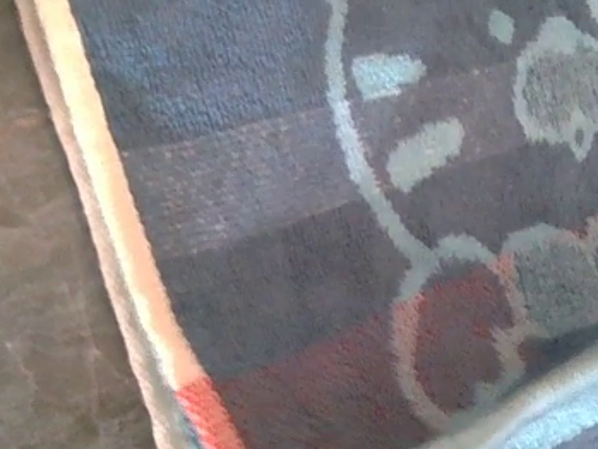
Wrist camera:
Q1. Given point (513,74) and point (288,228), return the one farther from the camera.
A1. point (513,74)

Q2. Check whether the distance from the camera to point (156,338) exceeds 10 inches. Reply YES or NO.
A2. NO

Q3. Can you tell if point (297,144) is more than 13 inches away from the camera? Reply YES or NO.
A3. NO

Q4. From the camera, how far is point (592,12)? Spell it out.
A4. eight inches

